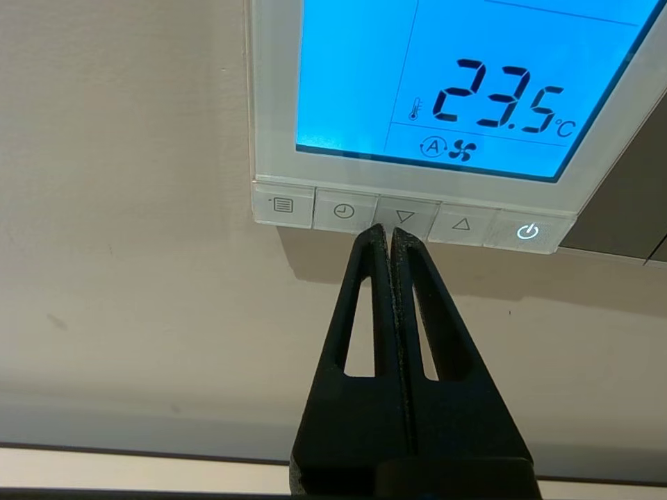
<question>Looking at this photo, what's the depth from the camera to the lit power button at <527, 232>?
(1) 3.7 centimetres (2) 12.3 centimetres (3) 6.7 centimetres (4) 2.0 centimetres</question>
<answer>2</answer>
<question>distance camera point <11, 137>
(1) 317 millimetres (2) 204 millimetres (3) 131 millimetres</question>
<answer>3</answer>
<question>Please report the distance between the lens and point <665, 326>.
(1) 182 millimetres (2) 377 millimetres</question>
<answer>1</answer>
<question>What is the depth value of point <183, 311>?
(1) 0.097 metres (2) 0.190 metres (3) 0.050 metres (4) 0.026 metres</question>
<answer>2</answer>
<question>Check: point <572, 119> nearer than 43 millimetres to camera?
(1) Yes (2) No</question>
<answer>2</answer>
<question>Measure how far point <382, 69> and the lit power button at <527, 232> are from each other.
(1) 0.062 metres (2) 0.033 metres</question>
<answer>1</answer>
